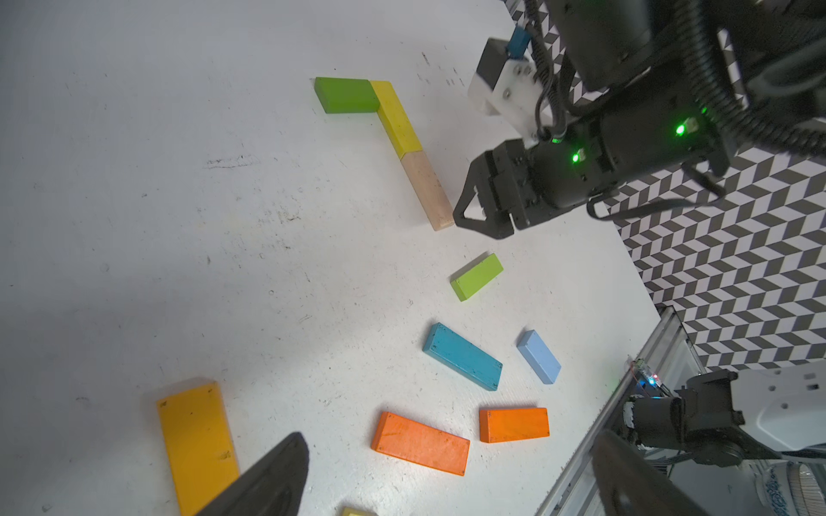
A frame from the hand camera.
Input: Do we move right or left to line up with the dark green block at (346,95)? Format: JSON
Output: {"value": "left"}
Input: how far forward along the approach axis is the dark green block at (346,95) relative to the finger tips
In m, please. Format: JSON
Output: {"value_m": 0.300}
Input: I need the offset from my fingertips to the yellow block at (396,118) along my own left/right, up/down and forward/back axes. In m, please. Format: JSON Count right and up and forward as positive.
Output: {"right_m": -0.045, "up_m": 0.088, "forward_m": 0.323}
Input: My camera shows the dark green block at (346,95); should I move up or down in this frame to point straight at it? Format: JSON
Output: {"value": "up"}
